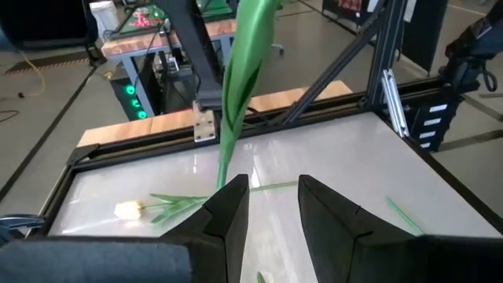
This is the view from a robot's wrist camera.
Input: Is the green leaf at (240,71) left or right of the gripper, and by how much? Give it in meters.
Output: left by 0.015 meters
